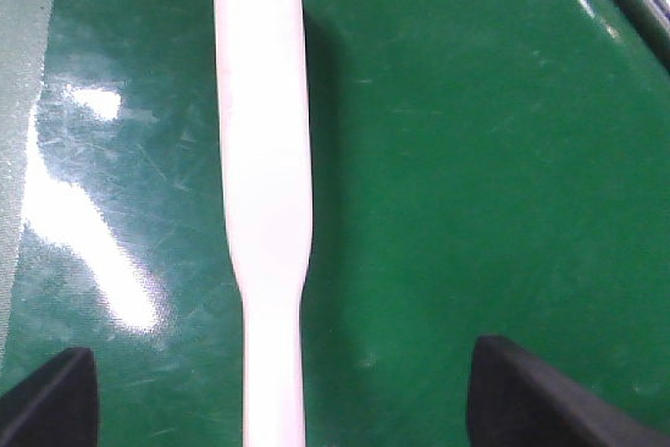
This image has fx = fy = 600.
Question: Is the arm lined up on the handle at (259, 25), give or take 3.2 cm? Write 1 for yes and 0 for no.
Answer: 0

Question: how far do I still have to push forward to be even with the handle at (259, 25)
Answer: approx. 7.1 in

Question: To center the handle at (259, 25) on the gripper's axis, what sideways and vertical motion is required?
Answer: 0.3 in to the left, 2.4 in up

